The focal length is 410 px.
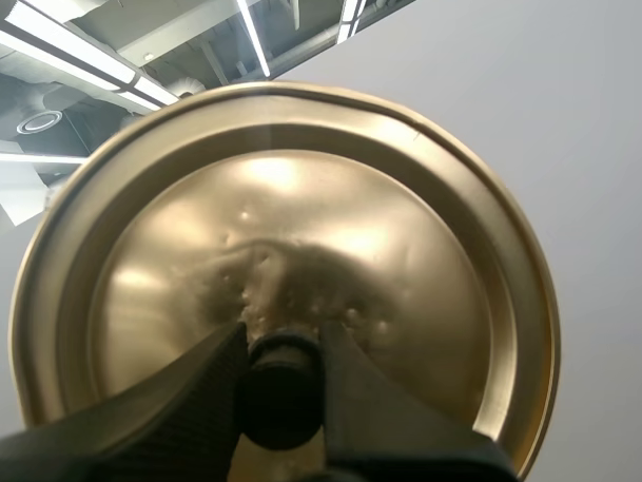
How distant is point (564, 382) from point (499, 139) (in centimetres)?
25.5

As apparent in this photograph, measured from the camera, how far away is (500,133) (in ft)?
1.183

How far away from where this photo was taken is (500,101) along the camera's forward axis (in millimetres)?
357

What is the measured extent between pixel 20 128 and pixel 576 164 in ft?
9.862

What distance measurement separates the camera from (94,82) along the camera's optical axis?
228.3 centimetres

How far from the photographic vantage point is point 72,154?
8.696 feet

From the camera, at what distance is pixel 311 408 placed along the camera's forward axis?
10.9 cm

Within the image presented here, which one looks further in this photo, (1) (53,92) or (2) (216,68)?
(2) (216,68)

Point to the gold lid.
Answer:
[300, 218]

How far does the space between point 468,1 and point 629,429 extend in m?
0.457

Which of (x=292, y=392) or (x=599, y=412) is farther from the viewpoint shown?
(x=599, y=412)

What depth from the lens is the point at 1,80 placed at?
7.759ft

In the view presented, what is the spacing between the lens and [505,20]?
34.9 cm

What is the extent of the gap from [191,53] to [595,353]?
3.317m

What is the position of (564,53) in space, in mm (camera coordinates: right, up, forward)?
(215, 166, 354)

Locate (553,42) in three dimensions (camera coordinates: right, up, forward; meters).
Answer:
(0.205, 0.175, 0.352)

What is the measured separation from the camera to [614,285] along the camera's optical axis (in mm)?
392

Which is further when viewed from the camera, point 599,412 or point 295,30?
point 295,30
